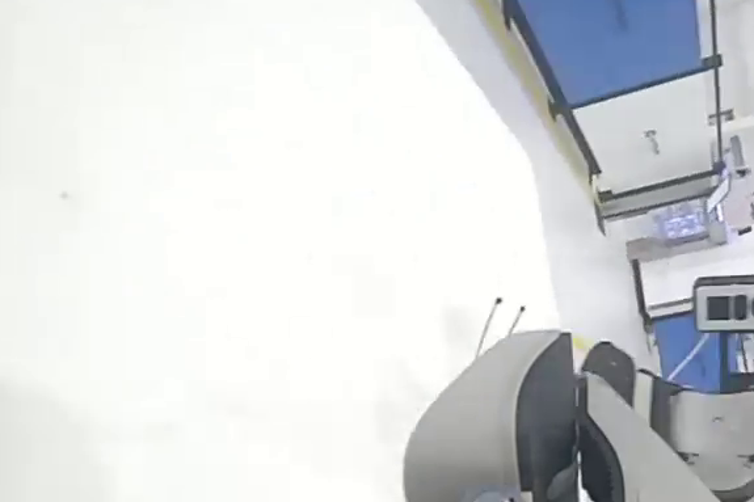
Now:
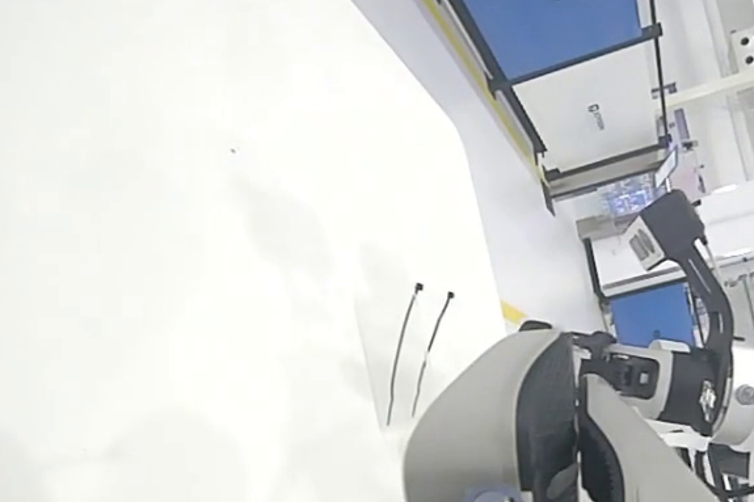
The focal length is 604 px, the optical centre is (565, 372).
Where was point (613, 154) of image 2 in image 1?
[666, 178]
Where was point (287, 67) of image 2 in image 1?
[390, 105]
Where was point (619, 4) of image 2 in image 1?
[681, 34]
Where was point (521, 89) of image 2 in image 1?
[581, 114]
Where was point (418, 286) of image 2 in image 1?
[498, 301]
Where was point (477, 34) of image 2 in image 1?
[545, 61]
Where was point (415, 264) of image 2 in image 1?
[484, 280]
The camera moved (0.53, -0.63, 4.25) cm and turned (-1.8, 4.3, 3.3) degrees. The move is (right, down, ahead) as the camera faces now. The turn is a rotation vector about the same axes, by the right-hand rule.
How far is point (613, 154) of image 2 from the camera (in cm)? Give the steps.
Same point in image 1: (666, 178)
Lens distortion: small
With the camera's turn undone = (666, 178) rotated by (1.8, -4.3, -3.3) degrees = (609, 154)
Shift in x = 609 − 613 = -4 px, too small to triangulate
Depth by eye ≈ 390.9 cm
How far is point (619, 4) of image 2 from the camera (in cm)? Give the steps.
Same point in image 1: (681, 34)
Lens distortion: small
With the camera's turn undone = (681, 34) rotated by (1.8, -4.3, -3.3) degrees = (616, 7)
Shift in x = 616 − 619 = -3 px, too small to triangulate
Depth by eye ≈ 253.8 cm
